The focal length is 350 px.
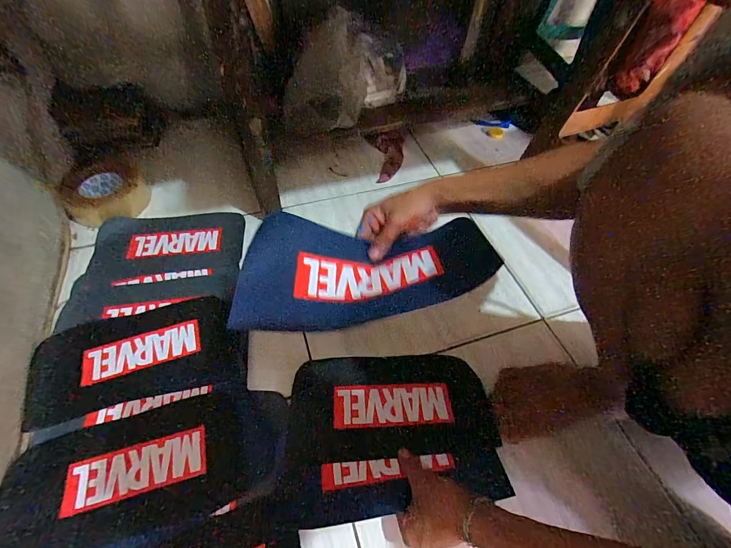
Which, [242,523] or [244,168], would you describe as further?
[244,168]

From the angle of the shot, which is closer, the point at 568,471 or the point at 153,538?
the point at 153,538

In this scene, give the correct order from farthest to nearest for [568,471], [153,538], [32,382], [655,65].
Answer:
1. [655,65]
2. [32,382]
3. [568,471]
4. [153,538]

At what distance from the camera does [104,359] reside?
1.755 feet

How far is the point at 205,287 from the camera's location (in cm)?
62.5

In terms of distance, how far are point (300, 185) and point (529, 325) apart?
0.63 meters

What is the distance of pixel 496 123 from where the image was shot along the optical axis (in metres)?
0.98

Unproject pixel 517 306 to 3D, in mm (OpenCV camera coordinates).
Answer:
(267, 57, 622)

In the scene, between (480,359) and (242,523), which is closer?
(242,523)

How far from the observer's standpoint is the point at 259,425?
1.607 ft

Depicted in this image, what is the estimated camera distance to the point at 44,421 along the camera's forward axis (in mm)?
483

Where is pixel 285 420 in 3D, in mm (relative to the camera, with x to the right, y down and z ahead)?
(-112, 205, 493)

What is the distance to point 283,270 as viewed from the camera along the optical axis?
39.2 cm

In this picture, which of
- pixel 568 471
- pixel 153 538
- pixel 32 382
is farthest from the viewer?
pixel 32 382

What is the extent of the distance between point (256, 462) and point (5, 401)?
33.0 cm

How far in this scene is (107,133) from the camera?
672 millimetres

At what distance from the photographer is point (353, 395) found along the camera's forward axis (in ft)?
1.72

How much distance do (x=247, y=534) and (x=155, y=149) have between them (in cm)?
73.2

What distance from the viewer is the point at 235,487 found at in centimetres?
44.5

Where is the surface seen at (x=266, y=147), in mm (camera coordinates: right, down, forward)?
(-230, -295, 809)

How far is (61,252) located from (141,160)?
0.24 meters

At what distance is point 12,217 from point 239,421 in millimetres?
476

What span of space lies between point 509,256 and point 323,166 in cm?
48.9
